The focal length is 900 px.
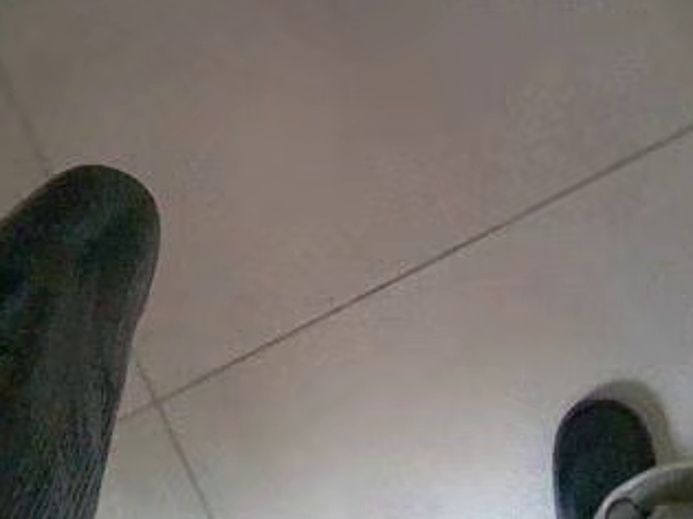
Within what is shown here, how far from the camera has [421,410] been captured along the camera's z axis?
2.125ft

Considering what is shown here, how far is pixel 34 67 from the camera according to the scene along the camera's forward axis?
2.292 ft

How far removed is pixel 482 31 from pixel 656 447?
12.29 inches

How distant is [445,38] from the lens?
63.5 cm

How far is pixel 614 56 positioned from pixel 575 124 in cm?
5.5

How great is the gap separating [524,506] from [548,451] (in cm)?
4.2

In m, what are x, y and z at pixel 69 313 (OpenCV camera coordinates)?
(-0.024, 0.005, 0.078)

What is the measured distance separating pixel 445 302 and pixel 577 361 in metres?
0.099

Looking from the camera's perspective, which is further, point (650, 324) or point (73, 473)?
point (650, 324)

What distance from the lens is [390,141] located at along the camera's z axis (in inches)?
25.30

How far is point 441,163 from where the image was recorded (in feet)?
2.090

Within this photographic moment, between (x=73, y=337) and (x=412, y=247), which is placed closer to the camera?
(x=73, y=337)

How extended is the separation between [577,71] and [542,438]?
0.257 m

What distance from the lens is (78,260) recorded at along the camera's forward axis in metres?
0.083

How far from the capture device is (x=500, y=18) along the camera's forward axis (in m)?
0.628

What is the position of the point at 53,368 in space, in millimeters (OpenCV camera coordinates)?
(-24, 9, 74)

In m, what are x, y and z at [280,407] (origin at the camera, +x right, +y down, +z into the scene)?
(-0.048, 0.108, 0.666)

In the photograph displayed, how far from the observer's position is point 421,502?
2.135 ft

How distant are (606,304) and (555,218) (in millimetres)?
68

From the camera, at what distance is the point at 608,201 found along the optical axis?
2.036 feet
